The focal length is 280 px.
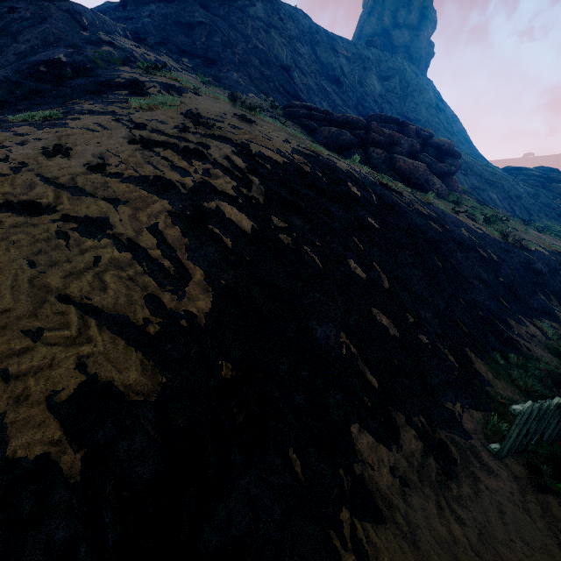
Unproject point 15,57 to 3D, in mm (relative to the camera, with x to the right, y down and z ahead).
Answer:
(-12156, -10227, 12859)

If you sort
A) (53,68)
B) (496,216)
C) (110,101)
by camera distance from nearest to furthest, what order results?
(110,101)
(53,68)
(496,216)

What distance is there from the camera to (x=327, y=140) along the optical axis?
15.1 m

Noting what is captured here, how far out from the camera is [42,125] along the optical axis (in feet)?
19.1

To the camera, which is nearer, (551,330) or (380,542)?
(380,542)

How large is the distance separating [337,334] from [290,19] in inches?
1633

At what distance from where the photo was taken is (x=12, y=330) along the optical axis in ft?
6.64

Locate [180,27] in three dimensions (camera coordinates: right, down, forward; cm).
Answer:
(-838, -2110, 2341)

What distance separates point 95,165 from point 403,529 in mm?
6191

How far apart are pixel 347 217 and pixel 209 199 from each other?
3.63 meters

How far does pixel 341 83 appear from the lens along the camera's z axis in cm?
3747

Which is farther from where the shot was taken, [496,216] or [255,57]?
[255,57]

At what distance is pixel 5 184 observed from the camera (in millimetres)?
3410

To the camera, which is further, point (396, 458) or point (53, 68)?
point (53, 68)

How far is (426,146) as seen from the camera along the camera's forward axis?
20.7 metres

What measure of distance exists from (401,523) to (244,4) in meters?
38.4

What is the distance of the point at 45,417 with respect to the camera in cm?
169

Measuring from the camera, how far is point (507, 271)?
11.1 m

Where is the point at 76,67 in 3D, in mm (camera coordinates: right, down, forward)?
(-8236, -8591, 11336)

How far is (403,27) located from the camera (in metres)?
59.8

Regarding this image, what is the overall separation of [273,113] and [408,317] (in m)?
16.3

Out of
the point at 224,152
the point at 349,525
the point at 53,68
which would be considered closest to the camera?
the point at 349,525

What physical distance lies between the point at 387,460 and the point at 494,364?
492 cm
